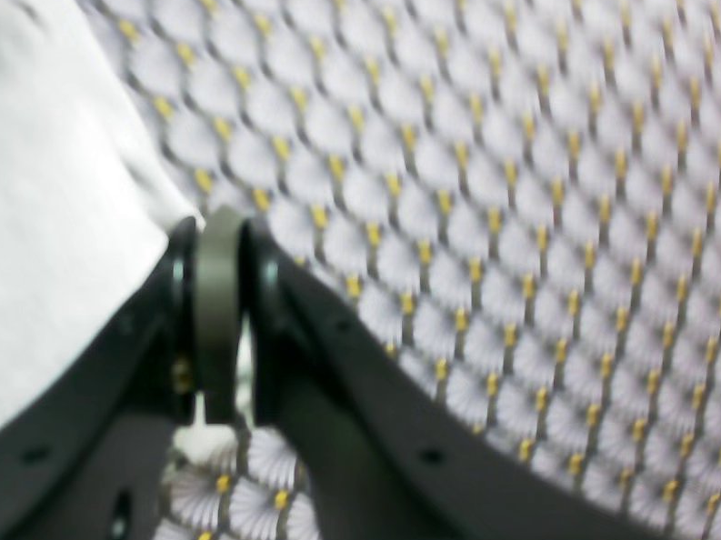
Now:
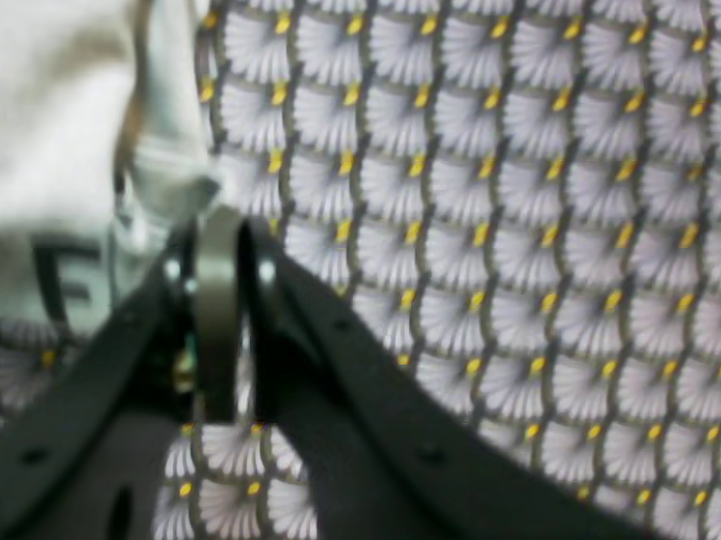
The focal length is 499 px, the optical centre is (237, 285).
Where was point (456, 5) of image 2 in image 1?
[483, 315]
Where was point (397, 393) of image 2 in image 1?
on the gripper
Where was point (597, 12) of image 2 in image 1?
[580, 348]
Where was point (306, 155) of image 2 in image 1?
hidden
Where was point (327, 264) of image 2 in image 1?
hidden
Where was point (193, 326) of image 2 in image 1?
on the gripper
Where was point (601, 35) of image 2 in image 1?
[579, 366]
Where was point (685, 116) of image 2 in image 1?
[624, 442]
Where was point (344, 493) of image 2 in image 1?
on the gripper
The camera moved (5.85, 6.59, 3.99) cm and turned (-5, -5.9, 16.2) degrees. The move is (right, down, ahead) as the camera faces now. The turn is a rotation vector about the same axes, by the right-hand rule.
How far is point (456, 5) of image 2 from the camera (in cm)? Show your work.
In image 1: (483, 315)
Lens distortion: small
Corrected for the turn = (483, 315) rotated by (5, 5.9, -16.2) degrees = (543, 191)
Parallax in y = 191 - 5 = 186 px
Pixels from centre = 191 - 285 = -94 px
Depth = (focal length × move down - pixels from centre × move ahead) / parallax = (499 × 6.59 - (-94) × 3.99) / 186 = (3288.41 - (-375.06)) / 186 = 3663.47 / 186 = 19.7 cm
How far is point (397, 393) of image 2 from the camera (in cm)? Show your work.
In image 1: it moves with the camera, so can't triangulate
Estimated depth ≈ 6.9 cm
